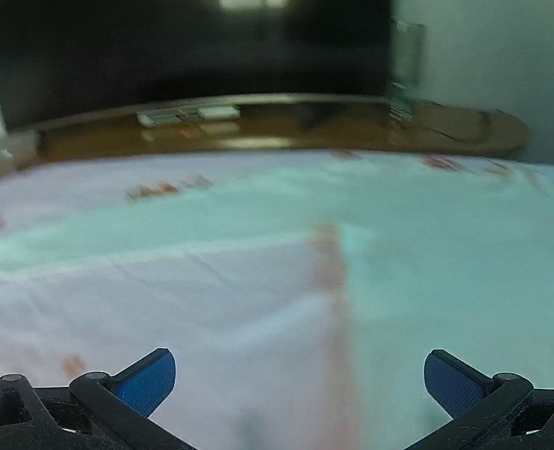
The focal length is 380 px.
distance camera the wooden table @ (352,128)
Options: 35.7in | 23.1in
35.7in
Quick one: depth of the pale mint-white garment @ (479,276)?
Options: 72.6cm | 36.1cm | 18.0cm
36.1cm
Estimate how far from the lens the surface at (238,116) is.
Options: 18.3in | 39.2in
39.2in
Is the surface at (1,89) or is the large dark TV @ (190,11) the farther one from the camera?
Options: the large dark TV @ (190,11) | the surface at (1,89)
the surface at (1,89)
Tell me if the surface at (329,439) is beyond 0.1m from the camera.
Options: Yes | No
Yes
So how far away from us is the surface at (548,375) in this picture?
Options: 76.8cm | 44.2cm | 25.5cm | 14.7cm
25.5cm
